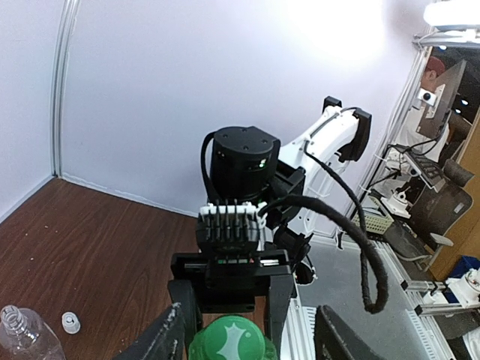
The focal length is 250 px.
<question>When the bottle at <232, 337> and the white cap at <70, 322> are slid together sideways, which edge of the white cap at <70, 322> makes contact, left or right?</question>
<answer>right</answer>
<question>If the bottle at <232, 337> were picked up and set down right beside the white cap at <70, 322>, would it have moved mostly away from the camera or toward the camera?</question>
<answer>away from the camera</answer>
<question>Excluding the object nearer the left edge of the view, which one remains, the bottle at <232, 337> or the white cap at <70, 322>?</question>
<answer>the bottle</answer>
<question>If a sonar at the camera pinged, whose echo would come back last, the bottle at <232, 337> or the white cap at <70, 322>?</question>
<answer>the white cap</answer>
